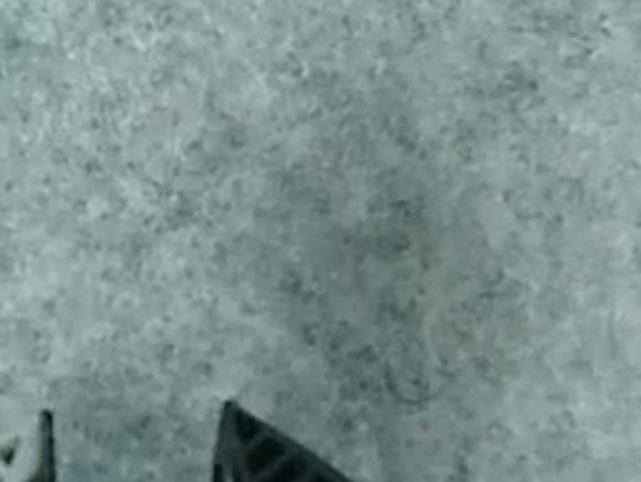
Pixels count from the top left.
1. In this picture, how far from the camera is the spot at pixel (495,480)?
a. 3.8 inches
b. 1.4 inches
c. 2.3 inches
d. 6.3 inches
d. 6.3 inches
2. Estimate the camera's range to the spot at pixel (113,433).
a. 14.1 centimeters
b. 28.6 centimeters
a. 14.1 centimeters
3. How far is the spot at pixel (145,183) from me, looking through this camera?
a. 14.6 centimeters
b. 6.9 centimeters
a. 14.6 centimeters
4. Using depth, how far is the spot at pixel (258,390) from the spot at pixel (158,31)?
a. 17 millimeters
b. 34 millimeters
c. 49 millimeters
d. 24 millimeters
c. 49 millimeters
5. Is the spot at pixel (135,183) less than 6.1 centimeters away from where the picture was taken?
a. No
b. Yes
a. No
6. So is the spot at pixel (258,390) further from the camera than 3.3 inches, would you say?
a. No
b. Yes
b. Yes
